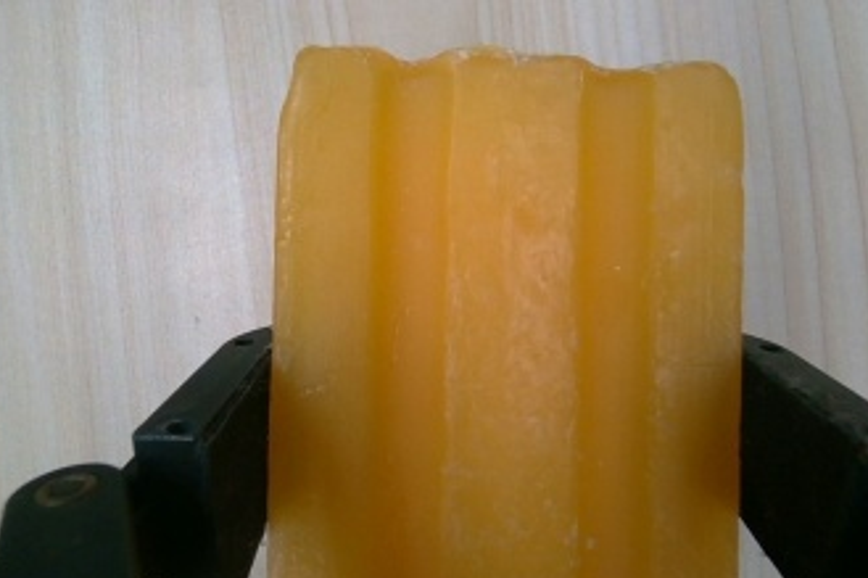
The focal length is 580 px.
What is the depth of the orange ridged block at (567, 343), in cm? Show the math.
Real size ≈ 6.4 cm
Endpoints: (276, 339), (741, 346)
Apparent size = √((741 - 276)² + (346 - 339)²) = 465 px
Distance = focal length × real size / apparent size = 580 × 6.4 / 465 = 8.0 cm
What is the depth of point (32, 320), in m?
0.170
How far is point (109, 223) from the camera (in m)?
0.170
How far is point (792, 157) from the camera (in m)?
0.170
